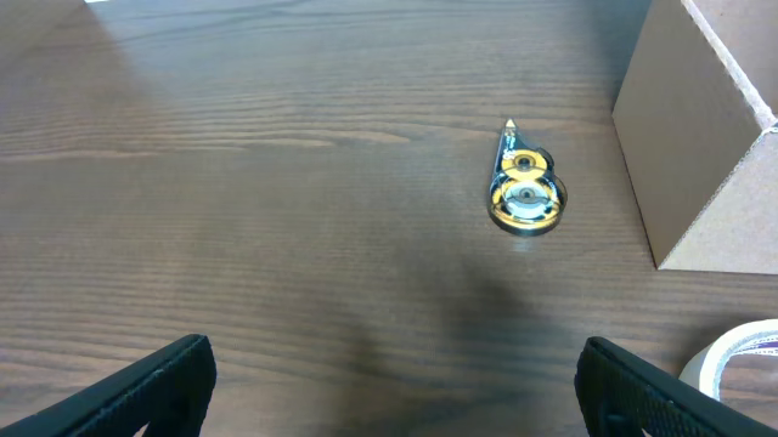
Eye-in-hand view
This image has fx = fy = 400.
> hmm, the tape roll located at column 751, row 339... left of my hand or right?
Right.
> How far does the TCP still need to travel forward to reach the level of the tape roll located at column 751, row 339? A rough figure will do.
58 mm.
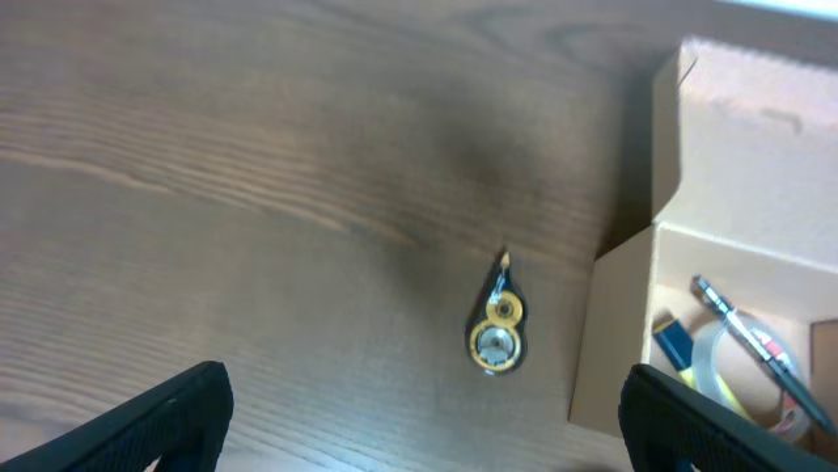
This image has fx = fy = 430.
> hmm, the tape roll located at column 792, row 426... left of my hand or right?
Right.
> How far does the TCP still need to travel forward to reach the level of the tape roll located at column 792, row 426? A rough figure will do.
150 mm.
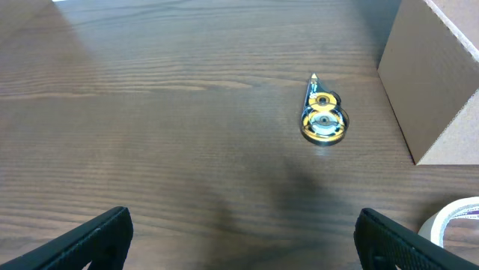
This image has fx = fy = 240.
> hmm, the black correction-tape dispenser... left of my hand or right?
Right.
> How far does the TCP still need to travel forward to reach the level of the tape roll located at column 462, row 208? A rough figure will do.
58 mm.
